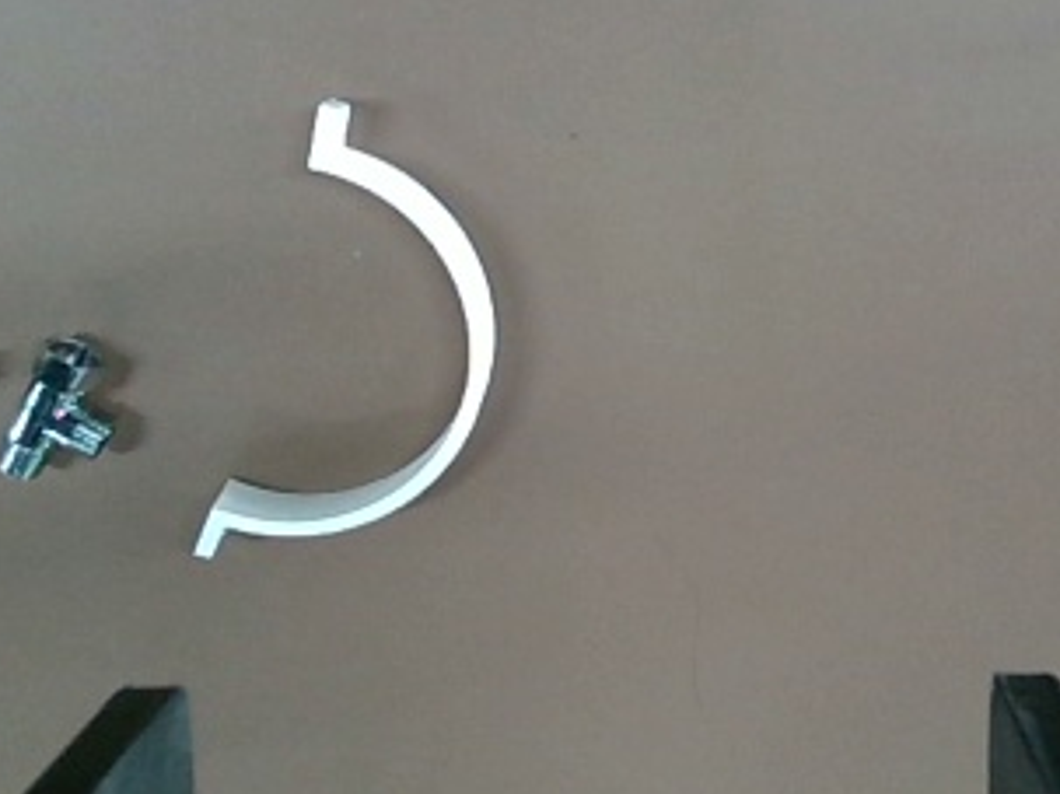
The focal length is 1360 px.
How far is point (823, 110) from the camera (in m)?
0.55
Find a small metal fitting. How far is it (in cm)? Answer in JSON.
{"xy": [54, 414], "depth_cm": 54.1}
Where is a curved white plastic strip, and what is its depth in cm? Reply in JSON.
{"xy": [246, 508], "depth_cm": 55.1}
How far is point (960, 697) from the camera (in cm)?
59.5
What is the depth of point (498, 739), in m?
0.59
